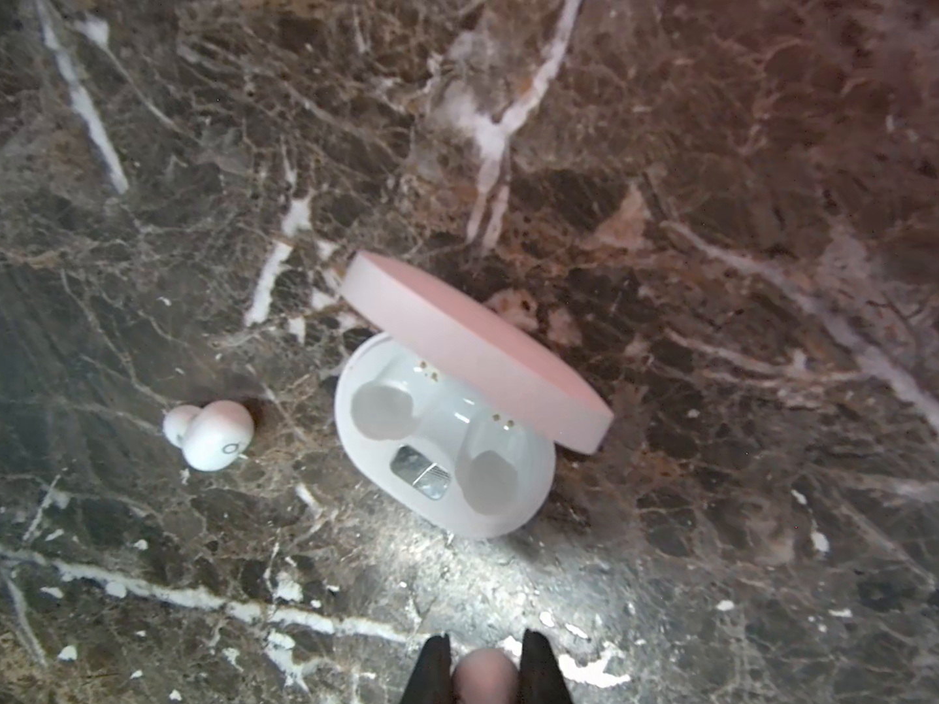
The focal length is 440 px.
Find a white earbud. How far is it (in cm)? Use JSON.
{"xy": [213, 431], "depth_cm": 12.5}
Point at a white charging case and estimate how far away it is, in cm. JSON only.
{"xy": [457, 404], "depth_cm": 10.8}
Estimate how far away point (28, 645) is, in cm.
16.6
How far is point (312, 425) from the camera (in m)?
0.14
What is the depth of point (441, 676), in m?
0.08
